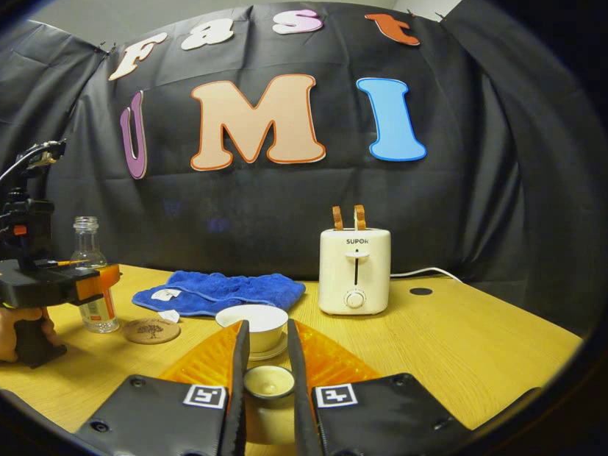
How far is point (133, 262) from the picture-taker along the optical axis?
2.242ft

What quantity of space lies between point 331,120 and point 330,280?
477 mm

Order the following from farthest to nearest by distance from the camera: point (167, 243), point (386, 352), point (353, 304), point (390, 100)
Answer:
point (167, 243), point (390, 100), point (353, 304), point (386, 352)

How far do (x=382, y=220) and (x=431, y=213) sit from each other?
0.146 meters

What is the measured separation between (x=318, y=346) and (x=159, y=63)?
1080 mm

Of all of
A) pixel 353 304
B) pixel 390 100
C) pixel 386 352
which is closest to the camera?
pixel 386 352

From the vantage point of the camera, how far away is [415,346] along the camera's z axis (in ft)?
0.873

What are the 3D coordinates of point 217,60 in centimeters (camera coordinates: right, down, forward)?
(-27.0, -65.7, 56.7)

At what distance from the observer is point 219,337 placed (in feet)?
0.364

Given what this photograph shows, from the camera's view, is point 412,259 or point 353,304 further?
point 412,259

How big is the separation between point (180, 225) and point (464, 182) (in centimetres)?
86.5

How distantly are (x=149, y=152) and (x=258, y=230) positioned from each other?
0.470 m

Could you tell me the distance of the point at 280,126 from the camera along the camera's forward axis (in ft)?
1.903

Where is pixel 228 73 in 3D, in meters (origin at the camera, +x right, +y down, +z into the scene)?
(-0.222, -0.566, 0.567)

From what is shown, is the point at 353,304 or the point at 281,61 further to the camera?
the point at 281,61

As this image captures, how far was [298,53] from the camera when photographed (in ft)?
1.842

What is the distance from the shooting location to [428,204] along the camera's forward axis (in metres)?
0.578

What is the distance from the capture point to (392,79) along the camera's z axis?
557 millimetres

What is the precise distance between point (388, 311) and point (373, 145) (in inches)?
18.31

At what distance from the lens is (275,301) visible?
1.292 ft

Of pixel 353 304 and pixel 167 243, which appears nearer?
pixel 353 304

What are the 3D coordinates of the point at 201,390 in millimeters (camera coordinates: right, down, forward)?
(-33, 67, 58)

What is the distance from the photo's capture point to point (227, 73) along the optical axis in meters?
0.567
